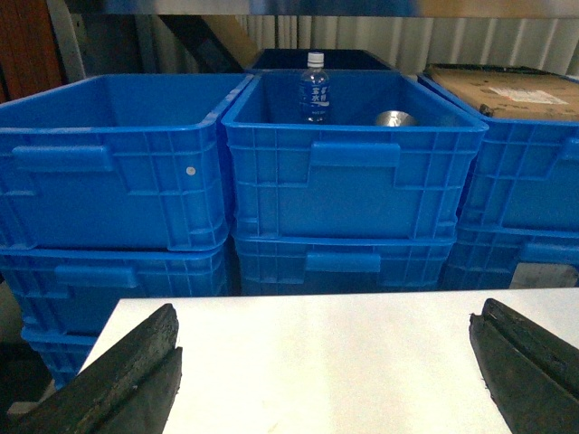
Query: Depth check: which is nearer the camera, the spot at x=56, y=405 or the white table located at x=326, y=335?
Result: the spot at x=56, y=405
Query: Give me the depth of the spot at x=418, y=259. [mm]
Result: 512 mm
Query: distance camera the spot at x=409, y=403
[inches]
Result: 14 in
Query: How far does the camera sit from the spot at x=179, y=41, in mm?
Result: 1148 mm
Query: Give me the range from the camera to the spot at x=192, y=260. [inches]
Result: 18 in
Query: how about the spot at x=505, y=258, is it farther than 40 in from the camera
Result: nope
